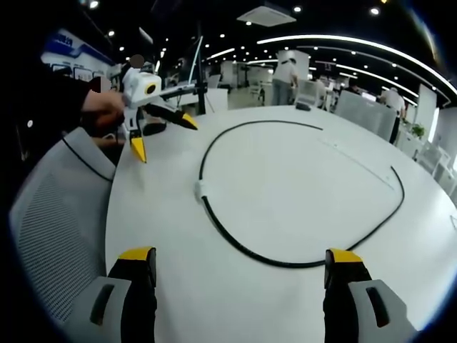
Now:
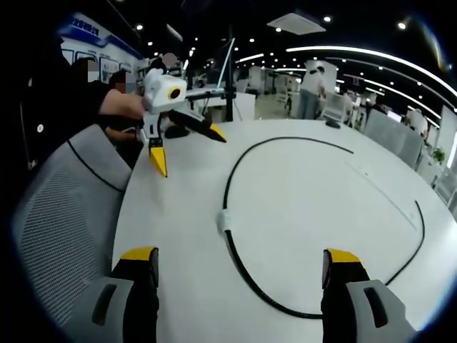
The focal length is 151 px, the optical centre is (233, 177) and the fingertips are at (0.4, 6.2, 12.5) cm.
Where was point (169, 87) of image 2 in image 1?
[146, 84]
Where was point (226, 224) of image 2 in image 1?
[202, 192]
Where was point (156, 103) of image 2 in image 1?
[135, 99]
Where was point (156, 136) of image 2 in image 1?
[135, 128]
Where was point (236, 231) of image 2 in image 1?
[212, 197]
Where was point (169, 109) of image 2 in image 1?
[146, 103]
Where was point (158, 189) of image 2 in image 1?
[140, 174]
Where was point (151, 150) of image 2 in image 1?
[132, 140]
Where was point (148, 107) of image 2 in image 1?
[128, 103]
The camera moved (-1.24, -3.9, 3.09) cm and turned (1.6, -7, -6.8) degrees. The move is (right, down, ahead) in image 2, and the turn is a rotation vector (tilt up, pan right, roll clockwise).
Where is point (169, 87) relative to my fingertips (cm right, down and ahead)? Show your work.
Same point in image 1: (146, 84)
Lens distortion: too large to triangulate
Depth: about 20.7 cm
Right of the camera: about -10.9 cm
Down from the camera: about -15.2 cm
Offset = (right, down, depth) - fingertips = (-10.9, -15.2, 20.7) - (0.4, 6.2, 12.5) = (-11.3, -21.4, 8.2) cm
Between the fingers? no
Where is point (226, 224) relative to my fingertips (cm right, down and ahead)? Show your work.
Same point in image 1: (202, 192)
Lens distortion: small
Corrected for the turn = (202, 192) rotated by (-1.6, 7, 6.8) degrees = (219, 193)
Parallax in y = 193 - 224 = -31 px
Pixels from centre = 193 - 177 = 16 px
Depth = (focal length * move down - pixels from centre * move ahead) / parallax = (151 * (-3.9) - 16 * 3.09) / (-31) = (-588.9 - 49.44) / (-31) = -638.34 / (-31) = 20.6 cm
Right of the camera: about -1.1 cm
Down from the camera: about 6.7 cm
Offset = (right, down, depth) - fingertips = (-1.1, 6.7, 20.6) - (0.4, 6.2, 12.5) = (-1.5, 0.5, 8.1) cm
Between the fingers? no
